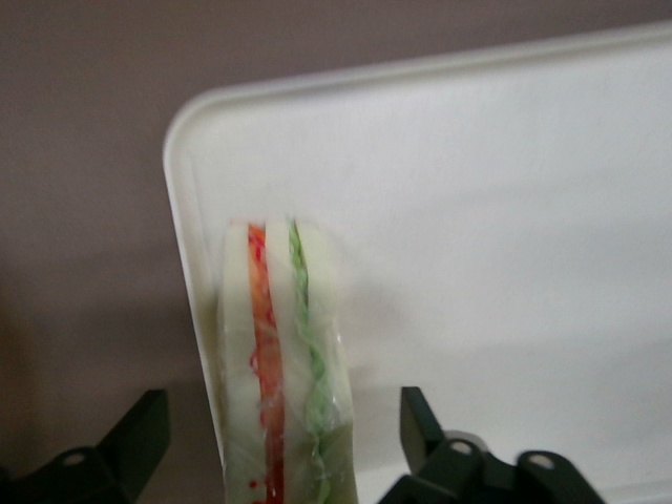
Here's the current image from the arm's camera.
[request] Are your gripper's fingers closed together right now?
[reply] No, your gripper's fingers are spread apart.
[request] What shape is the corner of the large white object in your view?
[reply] The corner is rounded.
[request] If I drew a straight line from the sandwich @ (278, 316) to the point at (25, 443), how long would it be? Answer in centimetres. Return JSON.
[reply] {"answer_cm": 17.3}
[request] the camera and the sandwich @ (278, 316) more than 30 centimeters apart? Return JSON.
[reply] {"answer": false}
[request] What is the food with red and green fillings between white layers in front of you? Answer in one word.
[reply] Sandwich
